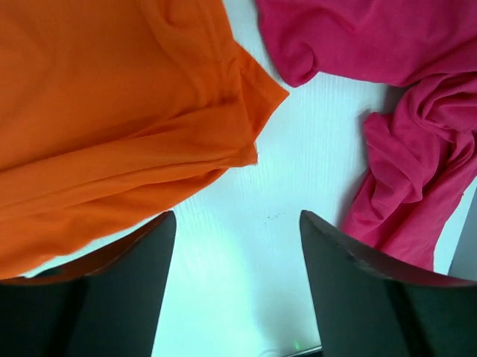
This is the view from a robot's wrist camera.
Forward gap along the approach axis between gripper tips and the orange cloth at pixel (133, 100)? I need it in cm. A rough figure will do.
The orange cloth at pixel (133, 100): 12 centimetres.
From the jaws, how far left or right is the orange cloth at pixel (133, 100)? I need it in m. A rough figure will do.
Roughly 0.08 metres to the left.
